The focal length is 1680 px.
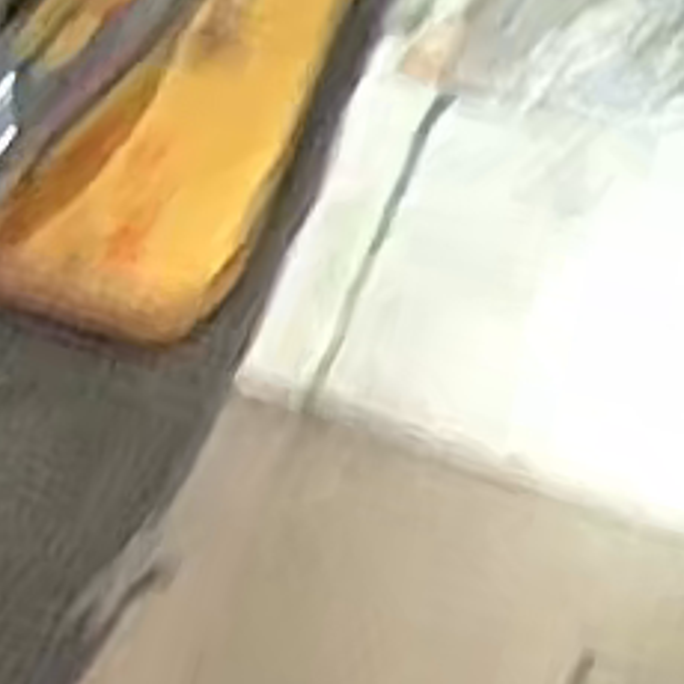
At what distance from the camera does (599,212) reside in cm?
179.8

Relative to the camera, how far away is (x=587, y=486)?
1.683 m

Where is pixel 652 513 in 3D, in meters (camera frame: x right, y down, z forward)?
(0.309, 0.170, 1.689)

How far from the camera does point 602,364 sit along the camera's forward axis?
5.723ft

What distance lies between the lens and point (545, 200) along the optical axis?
178.3 cm

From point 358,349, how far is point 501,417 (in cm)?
16.1

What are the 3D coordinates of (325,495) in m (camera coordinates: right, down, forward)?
(-0.015, 0.137, 1.501)

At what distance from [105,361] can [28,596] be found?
6.8 centimetres

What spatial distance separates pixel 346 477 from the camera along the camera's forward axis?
1.519 m

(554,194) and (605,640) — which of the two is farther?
(554,194)

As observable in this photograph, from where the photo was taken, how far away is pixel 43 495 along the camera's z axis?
447mm

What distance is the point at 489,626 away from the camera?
4.932ft

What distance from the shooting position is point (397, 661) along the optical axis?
148.0 centimetres

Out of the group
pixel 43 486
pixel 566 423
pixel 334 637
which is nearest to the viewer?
pixel 43 486

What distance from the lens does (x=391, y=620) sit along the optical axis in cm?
148.3

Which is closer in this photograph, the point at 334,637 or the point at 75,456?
the point at 75,456

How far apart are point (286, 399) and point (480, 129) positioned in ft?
1.235

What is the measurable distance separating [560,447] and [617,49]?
471mm

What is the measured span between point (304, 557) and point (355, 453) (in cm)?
11.9

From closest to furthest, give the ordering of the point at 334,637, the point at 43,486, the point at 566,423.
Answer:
the point at 43,486 < the point at 334,637 < the point at 566,423

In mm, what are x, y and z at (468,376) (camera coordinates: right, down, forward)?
(127, 35, 1697)

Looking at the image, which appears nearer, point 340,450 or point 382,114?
point 340,450

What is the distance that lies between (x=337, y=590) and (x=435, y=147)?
518 millimetres
